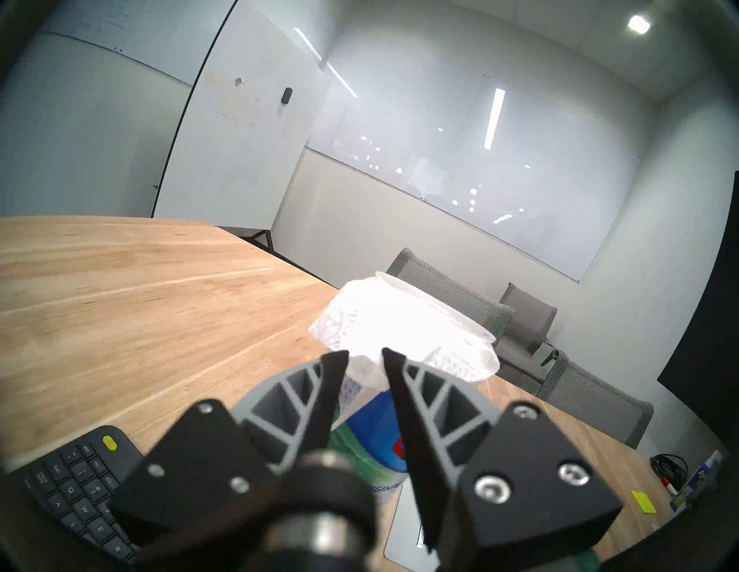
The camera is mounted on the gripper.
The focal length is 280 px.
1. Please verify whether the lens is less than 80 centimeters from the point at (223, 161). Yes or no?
No.
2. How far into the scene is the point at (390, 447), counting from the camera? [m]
0.163
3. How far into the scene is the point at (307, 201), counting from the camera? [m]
2.690
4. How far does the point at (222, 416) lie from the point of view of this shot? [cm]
6.8
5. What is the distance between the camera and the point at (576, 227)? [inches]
82.0
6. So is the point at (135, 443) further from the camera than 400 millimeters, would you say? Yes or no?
No.
